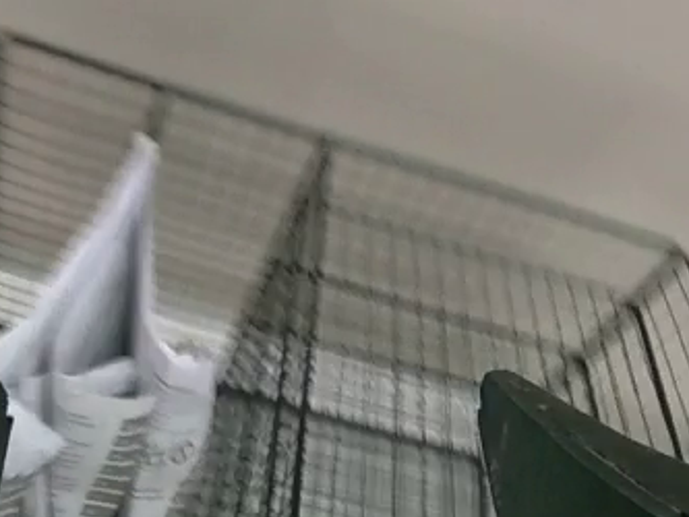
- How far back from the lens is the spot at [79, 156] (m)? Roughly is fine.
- The camera is 0.54 m from the spot at [79, 156].
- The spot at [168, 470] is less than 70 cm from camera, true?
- yes
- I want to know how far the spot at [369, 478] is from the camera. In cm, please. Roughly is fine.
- Depth: 59 cm.
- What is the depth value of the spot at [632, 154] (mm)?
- The spot at [632, 154] sits about 522 mm away.
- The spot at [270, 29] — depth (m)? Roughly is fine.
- About 0.47 m.
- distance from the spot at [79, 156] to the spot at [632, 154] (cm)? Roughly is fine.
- 35 cm
